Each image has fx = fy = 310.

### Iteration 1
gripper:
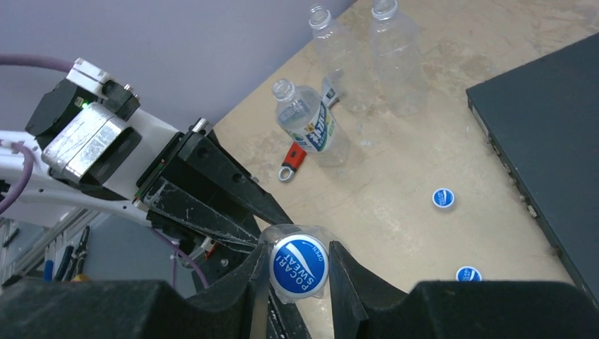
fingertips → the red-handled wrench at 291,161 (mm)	443

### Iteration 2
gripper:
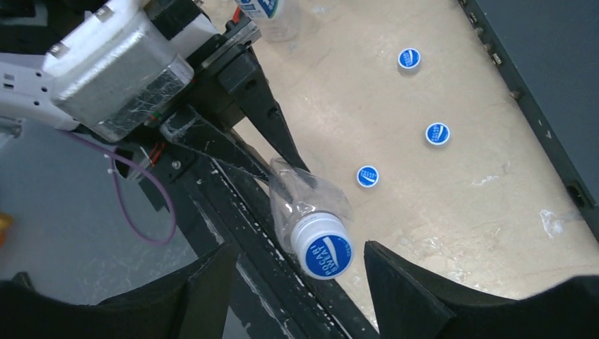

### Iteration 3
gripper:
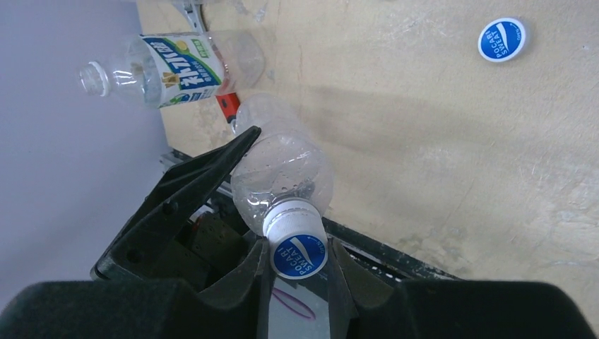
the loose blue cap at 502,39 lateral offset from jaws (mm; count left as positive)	-142

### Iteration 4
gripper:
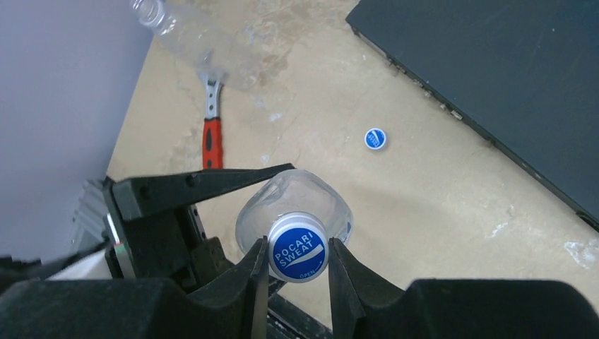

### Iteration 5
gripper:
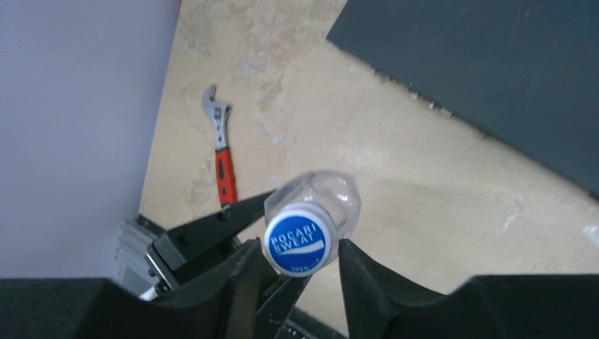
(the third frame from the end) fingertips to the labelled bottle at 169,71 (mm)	243

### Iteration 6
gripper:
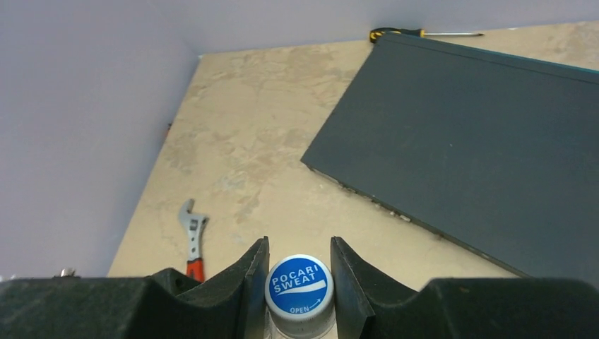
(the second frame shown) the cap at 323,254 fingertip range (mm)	20
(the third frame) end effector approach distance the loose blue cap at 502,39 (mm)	133
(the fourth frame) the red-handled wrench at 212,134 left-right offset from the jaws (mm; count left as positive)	150
